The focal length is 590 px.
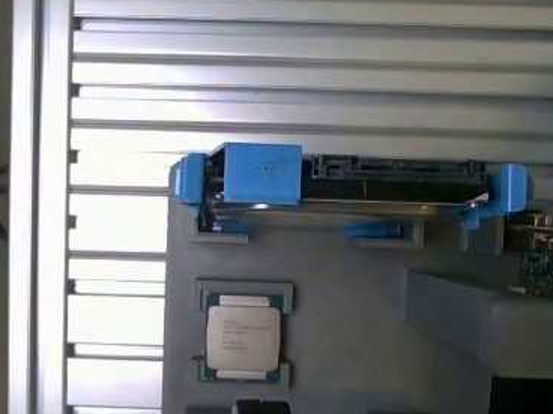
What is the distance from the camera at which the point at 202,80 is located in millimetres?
362

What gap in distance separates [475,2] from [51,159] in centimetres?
27.2

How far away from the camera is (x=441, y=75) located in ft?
1.228

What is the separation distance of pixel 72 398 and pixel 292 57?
24.9cm

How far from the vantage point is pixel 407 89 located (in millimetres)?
372

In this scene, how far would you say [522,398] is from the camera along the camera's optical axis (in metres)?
0.314

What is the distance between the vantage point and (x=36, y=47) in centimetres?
35.4

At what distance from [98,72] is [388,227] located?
195 mm

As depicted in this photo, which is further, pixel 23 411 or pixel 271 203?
pixel 23 411

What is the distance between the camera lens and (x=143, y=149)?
0.358 m

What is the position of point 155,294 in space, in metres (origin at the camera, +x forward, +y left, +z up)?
(0.355, 0.074, -0.054)

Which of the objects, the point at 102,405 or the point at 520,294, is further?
the point at 102,405

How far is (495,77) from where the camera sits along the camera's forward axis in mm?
377

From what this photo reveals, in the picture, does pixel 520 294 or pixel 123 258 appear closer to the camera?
pixel 520 294

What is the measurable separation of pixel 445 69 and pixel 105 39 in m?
0.205

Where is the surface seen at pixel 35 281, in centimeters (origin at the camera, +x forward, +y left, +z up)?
(35.2, 15.0, -4.6)

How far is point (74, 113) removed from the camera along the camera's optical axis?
1.164ft
